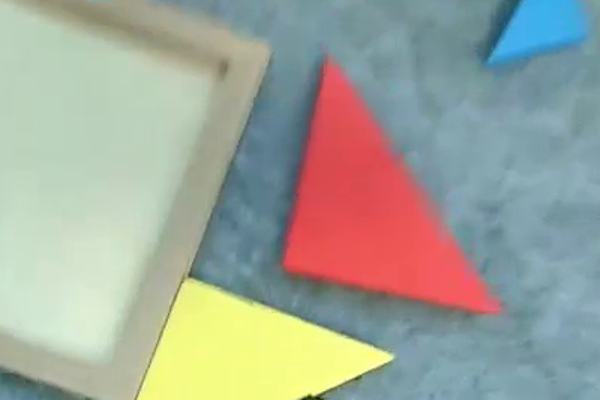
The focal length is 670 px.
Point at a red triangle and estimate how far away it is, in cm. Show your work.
Position in the image: (371, 222)
Endpoints: (285, 267), (415, 180)
Size in the image = sqrt((415 - 285)**2 + (267 - 180)**2) = 156 px
True size ~ 5.0 cm
Depth = focal length * true size / size in the image = 670 * 5.0 / 156 = 21.5 cm
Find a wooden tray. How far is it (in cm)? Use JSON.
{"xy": [192, 229], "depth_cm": 20.4}
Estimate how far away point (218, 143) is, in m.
0.20
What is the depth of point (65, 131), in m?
0.21
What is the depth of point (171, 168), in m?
0.21
